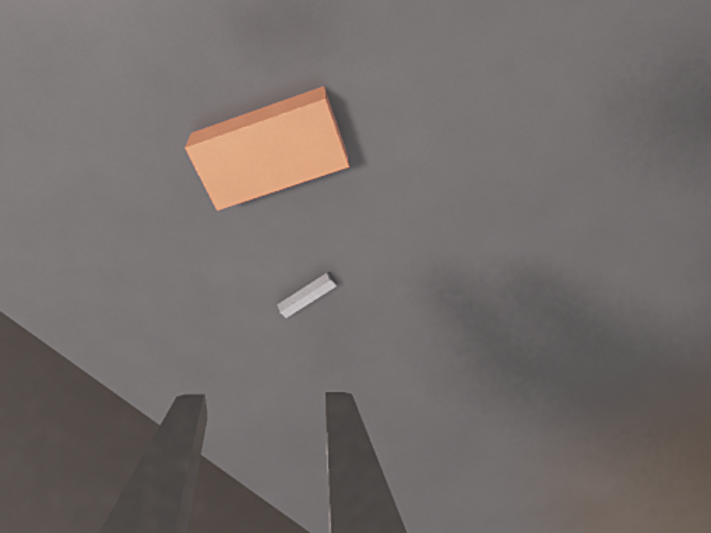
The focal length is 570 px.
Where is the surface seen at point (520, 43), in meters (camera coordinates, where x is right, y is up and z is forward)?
(0.069, 0.094, 0.242)

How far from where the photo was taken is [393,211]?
0.926ft

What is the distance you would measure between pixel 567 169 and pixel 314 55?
0.133 meters

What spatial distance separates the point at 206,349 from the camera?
32.2 centimetres

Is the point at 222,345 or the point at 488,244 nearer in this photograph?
the point at 488,244

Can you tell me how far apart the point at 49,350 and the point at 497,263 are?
0.653 metres

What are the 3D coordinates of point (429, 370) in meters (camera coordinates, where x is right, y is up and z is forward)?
(0.044, -0.062, 0.346)

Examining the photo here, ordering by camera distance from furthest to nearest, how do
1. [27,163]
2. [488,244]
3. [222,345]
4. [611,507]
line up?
1. [611,507]
2. [222,345]
3. [488,244]
4. [27,163]

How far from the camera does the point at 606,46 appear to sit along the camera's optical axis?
246 millimetres

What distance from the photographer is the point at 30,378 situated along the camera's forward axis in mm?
687

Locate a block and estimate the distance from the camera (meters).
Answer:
(268, 149), 0.240 meters

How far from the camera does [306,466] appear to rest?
38.8 cm

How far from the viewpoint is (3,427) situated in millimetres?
625

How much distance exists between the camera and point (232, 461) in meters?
0.379

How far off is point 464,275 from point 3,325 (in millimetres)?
633

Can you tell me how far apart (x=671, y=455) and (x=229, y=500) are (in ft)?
2.203

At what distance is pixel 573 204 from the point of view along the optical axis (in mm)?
289
